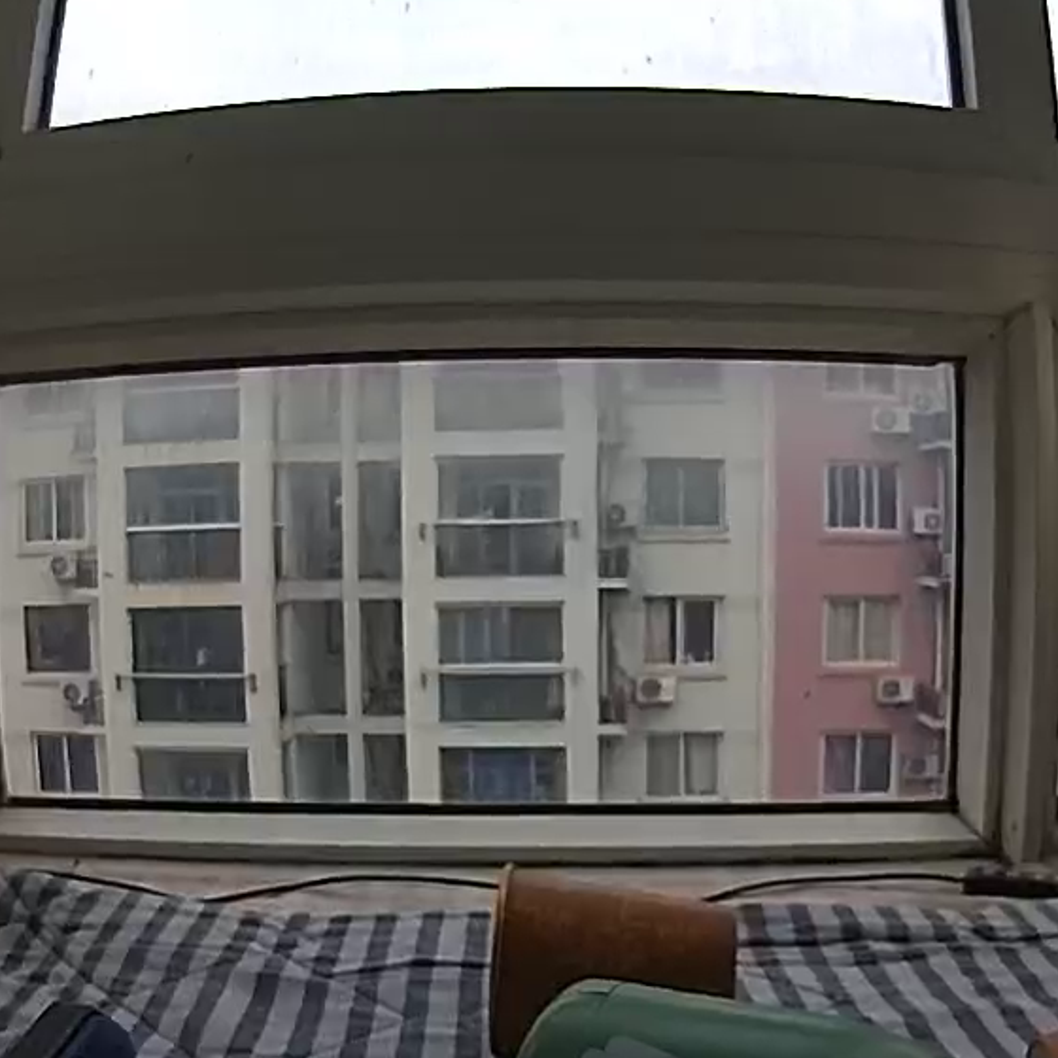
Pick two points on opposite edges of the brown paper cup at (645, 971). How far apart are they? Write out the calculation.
True size ≈ 8.4 cm
Edges: (490, 963), (733, 976)
Apparent size = sqrt((733 - 490)^2 + (976 - 963)^2) = 243 px
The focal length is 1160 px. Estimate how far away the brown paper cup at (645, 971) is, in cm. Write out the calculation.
Depth = focal length * true size / apparent size = 1160 * 8.4 / 243 = 40.1 cm
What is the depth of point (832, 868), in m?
0.68
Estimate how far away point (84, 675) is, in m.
0.71
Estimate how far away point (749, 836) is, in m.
0.70
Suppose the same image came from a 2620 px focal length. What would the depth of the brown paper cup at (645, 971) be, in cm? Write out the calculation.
Depth = focal length * true size / apparent size = 2620 * 8.4 / 243 = 90.6 cm
